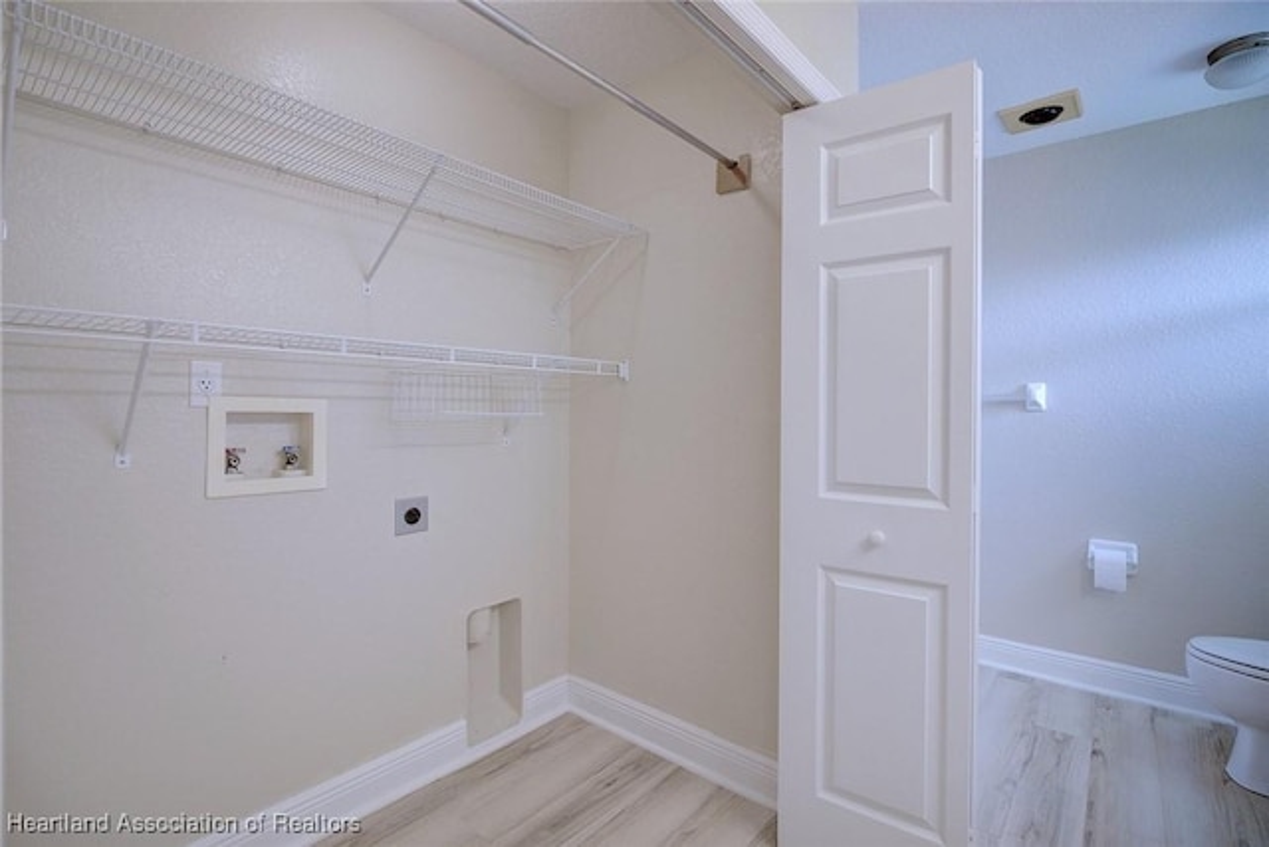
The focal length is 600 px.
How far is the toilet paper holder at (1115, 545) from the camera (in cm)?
252.0
